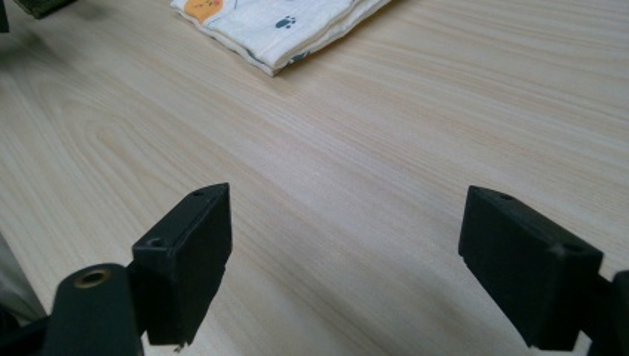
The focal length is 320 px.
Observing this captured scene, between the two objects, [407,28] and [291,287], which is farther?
[407,28]

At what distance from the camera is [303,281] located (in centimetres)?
12.7

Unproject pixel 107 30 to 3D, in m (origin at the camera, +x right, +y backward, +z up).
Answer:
(-0.179, -0.278, 0.128)

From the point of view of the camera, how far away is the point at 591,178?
13.1 cm

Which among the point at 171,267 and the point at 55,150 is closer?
the point at 171,267

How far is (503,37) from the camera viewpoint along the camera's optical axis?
0.614 ft

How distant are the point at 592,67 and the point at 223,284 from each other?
208 mm

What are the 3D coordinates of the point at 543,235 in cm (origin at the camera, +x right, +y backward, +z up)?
(4.8, -6.7, -1.2)

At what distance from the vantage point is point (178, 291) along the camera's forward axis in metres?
0.064

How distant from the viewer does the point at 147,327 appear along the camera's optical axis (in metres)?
0.065

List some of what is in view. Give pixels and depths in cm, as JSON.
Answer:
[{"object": "cloth", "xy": [273, 22], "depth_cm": 21.2}]

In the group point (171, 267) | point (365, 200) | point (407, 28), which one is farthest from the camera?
point (407, 28)

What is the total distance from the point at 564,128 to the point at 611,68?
0.049 m

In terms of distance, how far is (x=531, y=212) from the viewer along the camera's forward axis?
76mm

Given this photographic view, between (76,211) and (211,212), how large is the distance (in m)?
0.133

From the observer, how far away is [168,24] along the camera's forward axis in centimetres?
26.4

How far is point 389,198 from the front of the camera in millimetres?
141

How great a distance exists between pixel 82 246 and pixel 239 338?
0.313 feet
